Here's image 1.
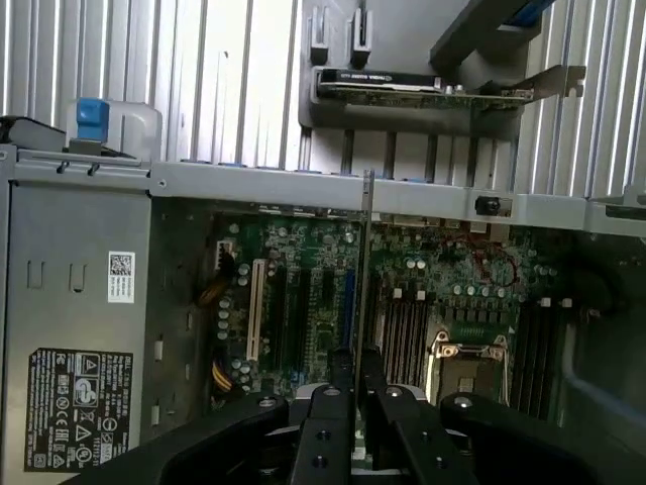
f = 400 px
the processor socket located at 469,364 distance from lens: 36.3cm
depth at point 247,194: 19.5cm
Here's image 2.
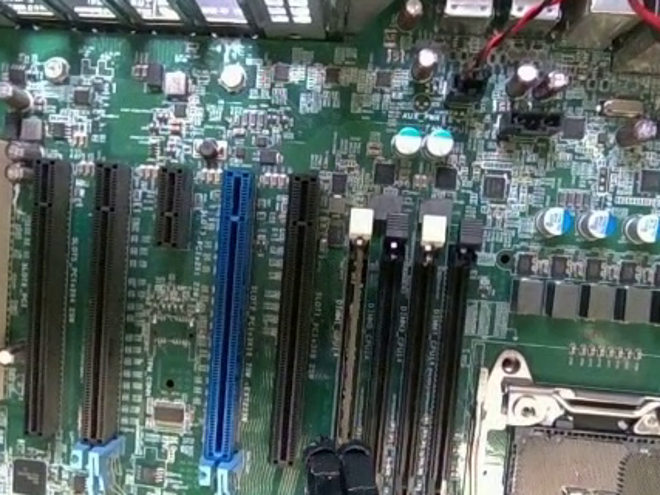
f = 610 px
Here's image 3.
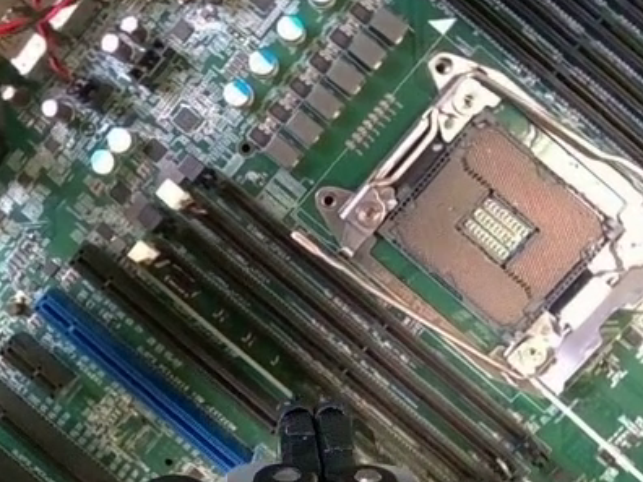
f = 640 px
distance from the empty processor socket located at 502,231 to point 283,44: 9.3cm
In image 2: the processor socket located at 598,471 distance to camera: 18.7cm
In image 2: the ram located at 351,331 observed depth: 18.8cm
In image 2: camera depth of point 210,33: 19.7cm
